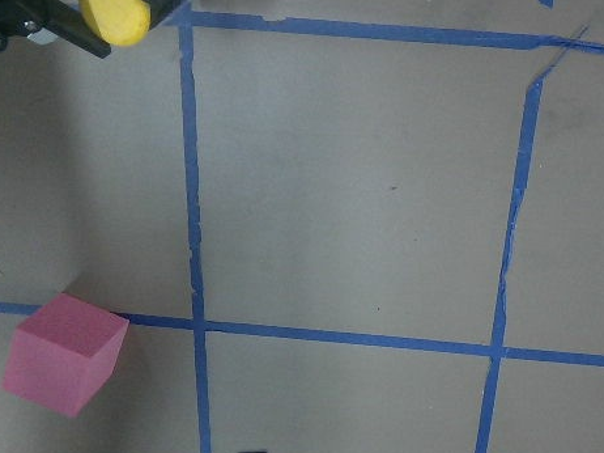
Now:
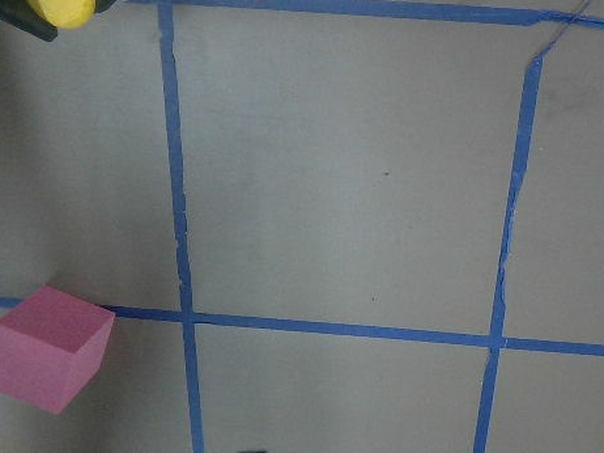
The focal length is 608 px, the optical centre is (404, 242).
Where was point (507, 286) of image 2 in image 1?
[508, 297]
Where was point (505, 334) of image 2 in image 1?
[505, 344]
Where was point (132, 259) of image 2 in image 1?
[147, 268]
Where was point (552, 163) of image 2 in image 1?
[551, 179]
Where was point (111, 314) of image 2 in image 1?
[126, 322]
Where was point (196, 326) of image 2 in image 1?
[207, 334]
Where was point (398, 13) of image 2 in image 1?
[406, 37]
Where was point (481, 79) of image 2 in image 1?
[484, 99]
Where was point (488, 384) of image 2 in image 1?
[489, 393]
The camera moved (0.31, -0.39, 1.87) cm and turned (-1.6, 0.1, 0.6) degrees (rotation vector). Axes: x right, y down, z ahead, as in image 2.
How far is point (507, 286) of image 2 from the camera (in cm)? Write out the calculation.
Same point in image 1: (508, 297)
Lens distortion: small
With the camera's turn undone = (508, 297) rotated by (1.6, -0.1, -0.6) degrees = (507, 279)
Disparity in y = 279 - 286 = -7 px, too small to triangulate
Depth by eye ≈ 45.4 cm
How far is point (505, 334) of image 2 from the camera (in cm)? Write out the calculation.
Same point in image 1: (505, 344)
Lens distortion: small
With the camera's turn undone = (505, 344) rotated by (1.6, -0.1, -0.6) degrees = (504, 326)
Disparity in y = 326 - 334 = -8 px, too small to triangulate
Depth by eye ≈ 46.9 cm
